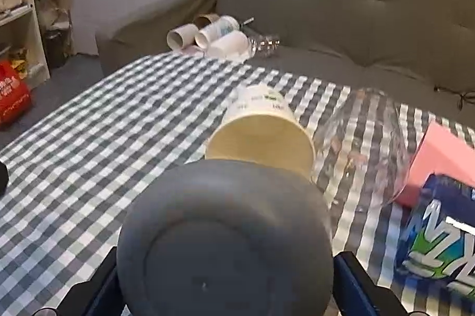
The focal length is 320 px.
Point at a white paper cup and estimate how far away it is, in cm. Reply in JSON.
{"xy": [258, 131], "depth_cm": 20.1}
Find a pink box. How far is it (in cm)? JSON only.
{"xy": [443, 155], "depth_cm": 18.6}
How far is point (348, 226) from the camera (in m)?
0.21
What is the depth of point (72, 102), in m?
0.34
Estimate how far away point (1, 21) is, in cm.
119.0
